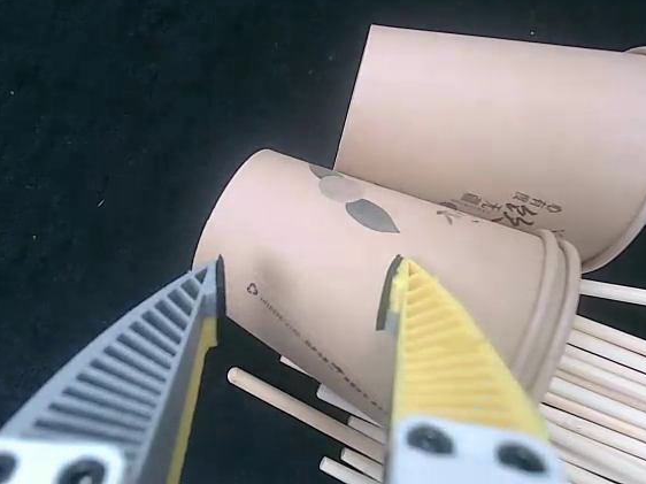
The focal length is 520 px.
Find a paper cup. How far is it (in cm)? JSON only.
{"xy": [439, 236], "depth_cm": 13.8}
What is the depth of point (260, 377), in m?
0.188
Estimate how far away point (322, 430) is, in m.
0.184
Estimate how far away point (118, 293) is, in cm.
19.1
